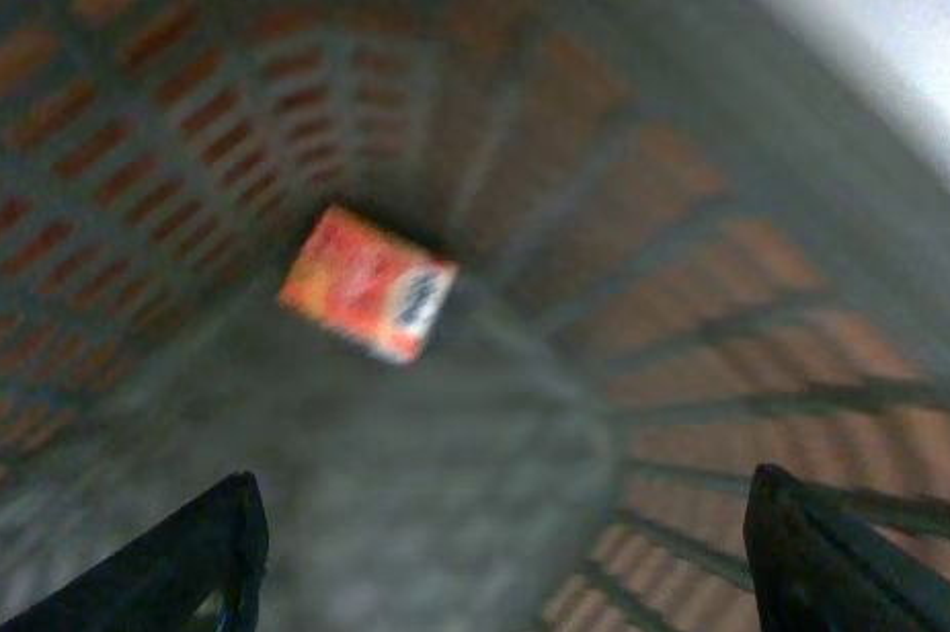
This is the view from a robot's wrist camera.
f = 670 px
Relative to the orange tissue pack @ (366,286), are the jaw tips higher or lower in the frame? The jaw tips are lower in the frame.
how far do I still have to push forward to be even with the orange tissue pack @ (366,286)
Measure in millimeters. Looking down the gripper's axis, the fingertips are behind the orange tissue pack @ (366,286) by 225 millimeters.
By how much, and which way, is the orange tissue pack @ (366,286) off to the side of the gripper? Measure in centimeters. The off-center distance of the orange tissue pack @ (366,286) from the gripper centerline is 7.2 centimeters to the left.
